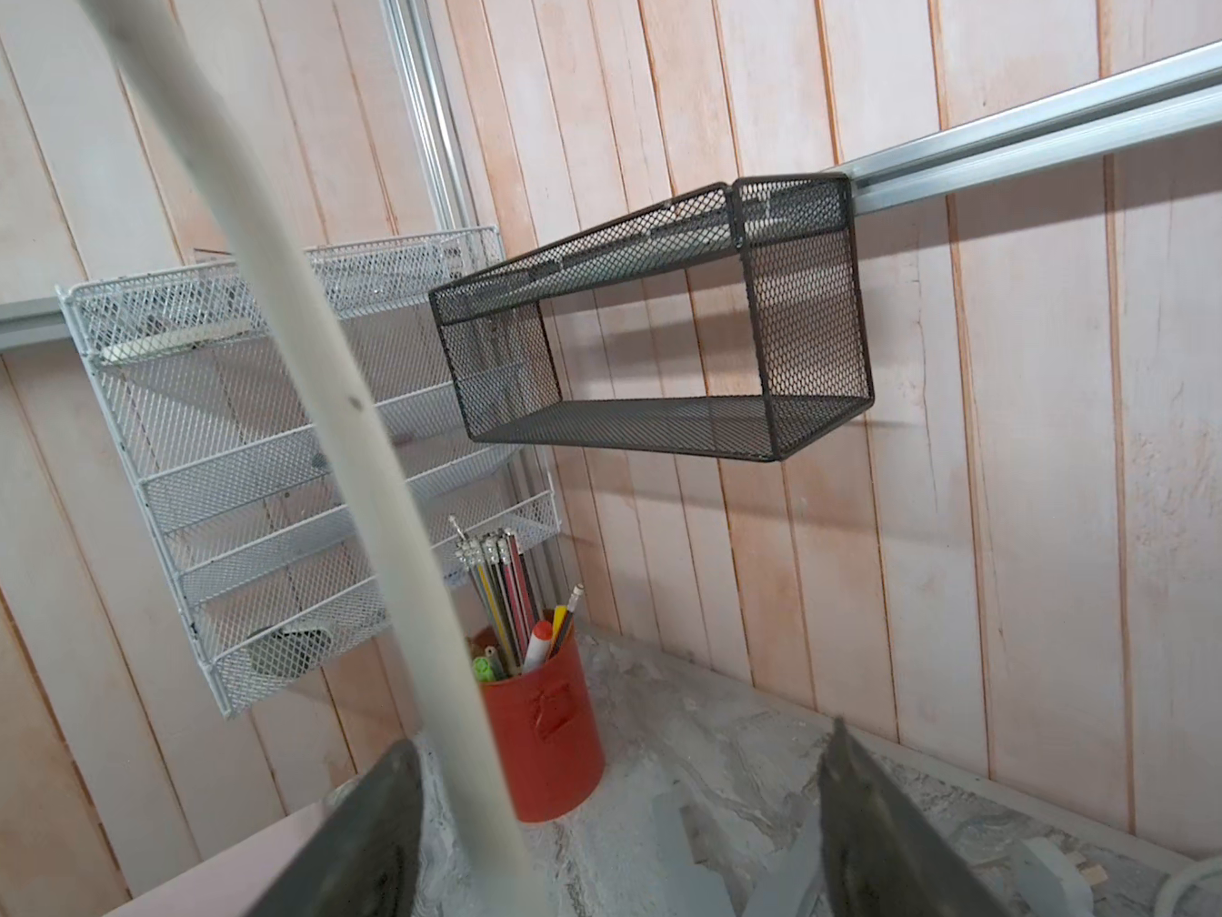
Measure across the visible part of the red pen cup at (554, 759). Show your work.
True size ≈ 11.0 cm
Opposite edges: (531, 672), (568, 810)
Size in pixels = √((568 − 531)² + (810 − 672)²) = 143 px
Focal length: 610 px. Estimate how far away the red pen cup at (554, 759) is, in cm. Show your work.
Distance = focal length × true size ÷ size in pixels = 610 × 11.0 ÷ 143 = 46.9 cm
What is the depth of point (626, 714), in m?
0.560
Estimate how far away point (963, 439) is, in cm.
39.5
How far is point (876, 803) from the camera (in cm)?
7.6
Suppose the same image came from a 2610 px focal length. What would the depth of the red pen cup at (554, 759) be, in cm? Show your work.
Distance = focal length × true size ÷ size in pixels = 2610 × 11.0 ÷ 143 = 200.8 cm
